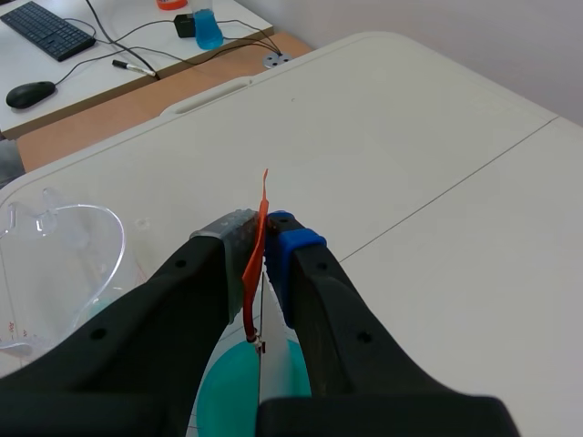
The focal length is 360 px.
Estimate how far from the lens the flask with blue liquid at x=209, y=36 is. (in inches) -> Approximately 34.6 inches
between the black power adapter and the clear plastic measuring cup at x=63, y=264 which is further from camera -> The black power adapter
